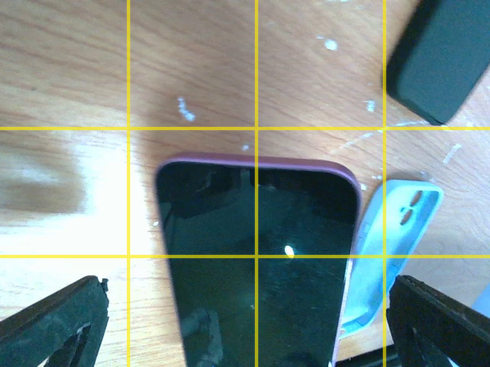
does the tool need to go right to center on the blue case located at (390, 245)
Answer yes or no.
yes
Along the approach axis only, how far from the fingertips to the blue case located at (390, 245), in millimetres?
141 mm
